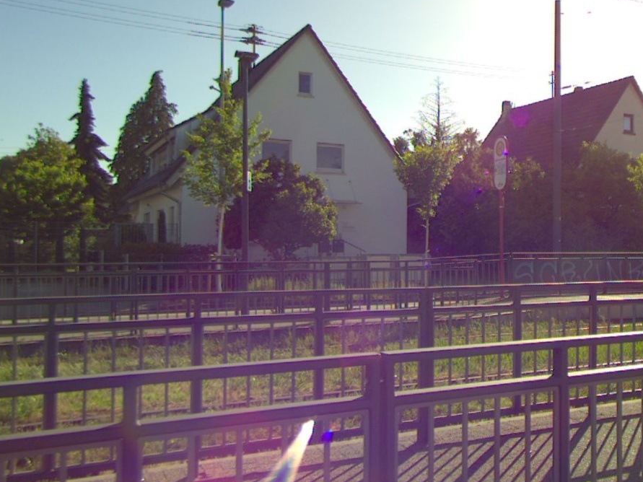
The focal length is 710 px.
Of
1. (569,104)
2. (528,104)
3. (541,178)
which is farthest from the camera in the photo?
(528,104)

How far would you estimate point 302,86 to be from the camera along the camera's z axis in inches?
1152

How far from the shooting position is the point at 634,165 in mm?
26128

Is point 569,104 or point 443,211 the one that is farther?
point 569,104

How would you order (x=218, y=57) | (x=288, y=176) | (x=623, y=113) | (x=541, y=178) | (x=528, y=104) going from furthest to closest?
(x=528, y=104)
(x=623, y=113)
(x=541, y=178)
(x=288, y=176)
(x=218, y=57)

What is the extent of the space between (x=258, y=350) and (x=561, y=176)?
24971 mm

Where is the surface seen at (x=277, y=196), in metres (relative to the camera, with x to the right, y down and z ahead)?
(-1.34, -1.40, 23.87)

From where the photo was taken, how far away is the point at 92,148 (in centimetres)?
6583

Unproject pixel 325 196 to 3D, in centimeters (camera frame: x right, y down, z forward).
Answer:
(19, -152, 2582)

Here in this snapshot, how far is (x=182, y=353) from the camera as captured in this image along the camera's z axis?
30.2 feet

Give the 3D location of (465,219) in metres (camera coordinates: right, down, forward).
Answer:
(6.72, -0.95, 32.47)

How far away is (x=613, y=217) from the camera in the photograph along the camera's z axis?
28733 mm

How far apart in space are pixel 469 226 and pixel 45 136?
3643 centimetres

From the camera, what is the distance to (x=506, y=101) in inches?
1771

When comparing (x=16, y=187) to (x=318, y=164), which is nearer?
(x=318, y=164)

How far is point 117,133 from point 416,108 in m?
25.6

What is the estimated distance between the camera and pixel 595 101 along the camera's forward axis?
35.8 metres

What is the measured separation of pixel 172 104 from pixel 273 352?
47.9 m

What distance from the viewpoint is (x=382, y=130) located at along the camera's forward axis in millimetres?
29867

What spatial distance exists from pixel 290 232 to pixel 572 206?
1241 centimetres

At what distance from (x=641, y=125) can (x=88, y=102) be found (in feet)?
160

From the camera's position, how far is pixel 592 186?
30.1 m
